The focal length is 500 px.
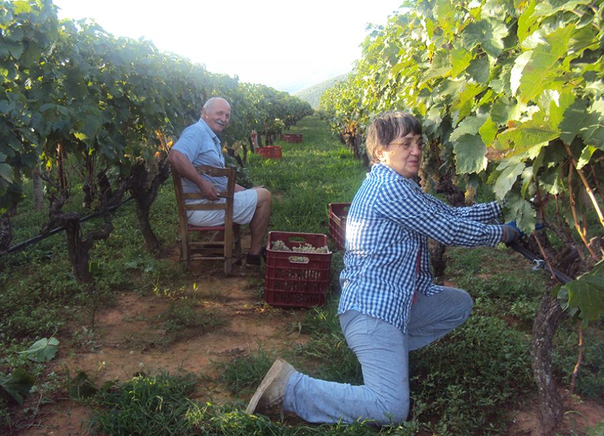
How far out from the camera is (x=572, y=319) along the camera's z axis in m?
2.27

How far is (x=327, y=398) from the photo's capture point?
2.32m

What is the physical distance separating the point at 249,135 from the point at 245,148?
386mm

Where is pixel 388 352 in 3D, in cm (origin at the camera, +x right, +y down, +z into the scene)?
(40, 62, 231)

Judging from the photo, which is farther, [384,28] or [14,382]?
[384,28]

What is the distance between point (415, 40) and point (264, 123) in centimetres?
1294

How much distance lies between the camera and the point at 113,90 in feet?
13.8

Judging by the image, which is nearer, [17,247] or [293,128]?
[17,247]

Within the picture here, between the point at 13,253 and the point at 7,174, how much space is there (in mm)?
2601

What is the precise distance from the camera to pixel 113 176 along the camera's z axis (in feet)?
18.0

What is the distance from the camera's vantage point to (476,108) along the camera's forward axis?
1981mm

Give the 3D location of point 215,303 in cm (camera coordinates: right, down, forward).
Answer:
(-68, 67, 396)

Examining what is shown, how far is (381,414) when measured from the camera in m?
2.29

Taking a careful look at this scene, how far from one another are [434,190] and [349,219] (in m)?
2.07

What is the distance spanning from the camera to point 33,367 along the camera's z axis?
2869mm

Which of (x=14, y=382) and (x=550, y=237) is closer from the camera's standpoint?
(x=14, y=382)

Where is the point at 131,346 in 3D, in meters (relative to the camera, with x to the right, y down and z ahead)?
(-1.09, 0.83, 3.23)

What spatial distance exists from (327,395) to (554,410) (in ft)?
3.28

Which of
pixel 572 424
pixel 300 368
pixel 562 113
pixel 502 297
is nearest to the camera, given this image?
pixel 562 113

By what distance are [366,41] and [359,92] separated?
1.66 meters

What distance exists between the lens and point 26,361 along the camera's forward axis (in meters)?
2.84

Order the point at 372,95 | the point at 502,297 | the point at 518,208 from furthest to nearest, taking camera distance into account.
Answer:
the point at 372,95, the point at 502,297, the point at 518,208

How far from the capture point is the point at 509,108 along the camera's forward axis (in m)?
1.66
